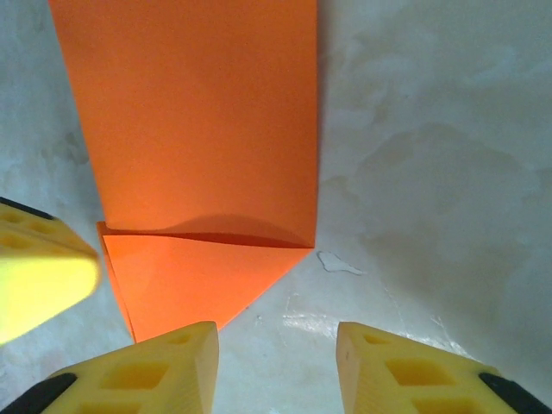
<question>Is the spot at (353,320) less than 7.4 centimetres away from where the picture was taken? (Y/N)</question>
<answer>N.</answer>
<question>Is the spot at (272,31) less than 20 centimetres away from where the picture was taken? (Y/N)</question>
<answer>Y.</answer>
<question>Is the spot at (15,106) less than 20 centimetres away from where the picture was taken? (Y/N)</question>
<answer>N.</answer>
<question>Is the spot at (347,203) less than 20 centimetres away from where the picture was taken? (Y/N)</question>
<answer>Y.</answer>
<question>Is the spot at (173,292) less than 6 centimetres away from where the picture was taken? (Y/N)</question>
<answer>N.</answer>
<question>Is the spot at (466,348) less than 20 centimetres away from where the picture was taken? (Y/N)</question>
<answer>Y.</answer>
